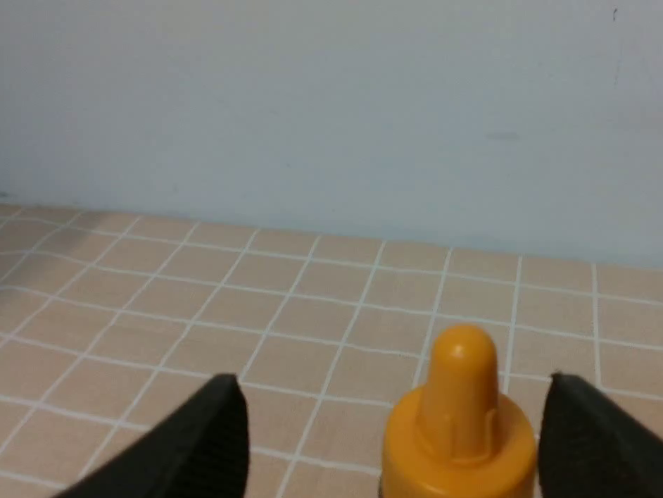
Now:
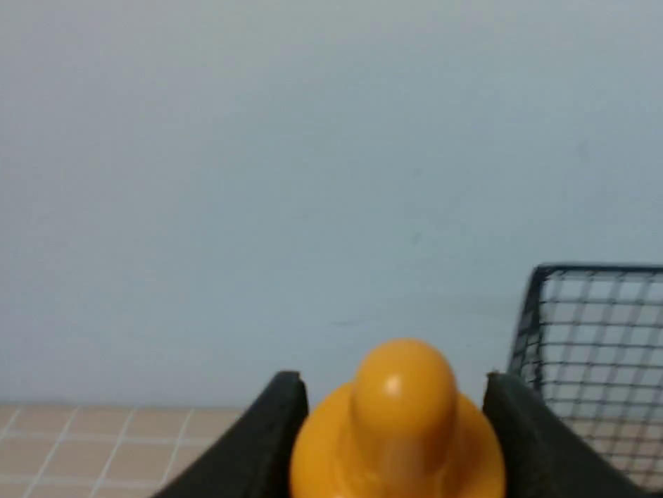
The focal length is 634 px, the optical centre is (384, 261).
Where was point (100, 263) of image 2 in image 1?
[236, 29]
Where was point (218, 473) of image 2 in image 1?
on the gripper
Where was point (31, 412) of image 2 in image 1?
[154, 219]
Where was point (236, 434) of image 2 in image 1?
on the gripper
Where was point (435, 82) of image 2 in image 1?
out of view
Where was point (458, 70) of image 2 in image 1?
out of view
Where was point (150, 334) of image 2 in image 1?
[283, 130]
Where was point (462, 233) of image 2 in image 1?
out of view
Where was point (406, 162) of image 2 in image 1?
out of view
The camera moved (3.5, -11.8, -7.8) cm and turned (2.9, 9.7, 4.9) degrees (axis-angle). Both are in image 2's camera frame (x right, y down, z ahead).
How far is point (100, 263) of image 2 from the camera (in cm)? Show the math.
Same point in image 1: (236, 29)
Lens distortion: small
With the camera's turn undone = (236, 29) rotated by (-2.9, -9.7, -4.9) degrees = (101, 71)
Disparity in y = 71 - 263 = -192 px
Pixels from centre = 71 - 261 = -190 px
Depth = (focal length × move down - pixels from centre × move ahead) / disparity = (634 × (-11.8) - (-190) × (-7.8)) / (-192) = (-7481.2 - 1482) / (-192) = -8963.2 / (-192) = 46.7 cm
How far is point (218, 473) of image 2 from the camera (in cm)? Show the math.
Same point in image 1: it moves with the camera, so can't triangulate
Depth ≈ 8.0 cm
